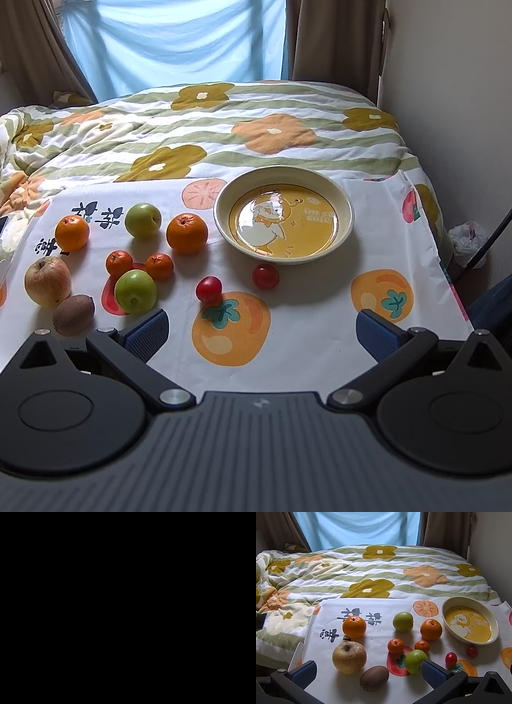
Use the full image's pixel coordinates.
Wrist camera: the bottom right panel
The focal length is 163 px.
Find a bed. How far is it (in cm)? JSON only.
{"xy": [372, 575], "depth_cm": 97.6}
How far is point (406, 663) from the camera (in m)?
0.33
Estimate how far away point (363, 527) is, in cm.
144.8
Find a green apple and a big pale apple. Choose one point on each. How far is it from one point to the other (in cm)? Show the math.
Green apple: pixel (415, 661), depth ≈ 31.5 cm
Big pale apple: pixel (349, 657), depth ≈ 31.2 cm
Offset in the image plane ≈ 13.3 cm
Depth offset = 31.5 - 31.2 = 0.3 cm
Total distance = sqrt(offset in the image plane^2 + depth offset^2) = sqrt(13.3^2 + 0.3^2) = 13.3 cm
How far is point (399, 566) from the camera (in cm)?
105.6
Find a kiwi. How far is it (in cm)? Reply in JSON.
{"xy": [374, 677], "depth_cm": 30.5}
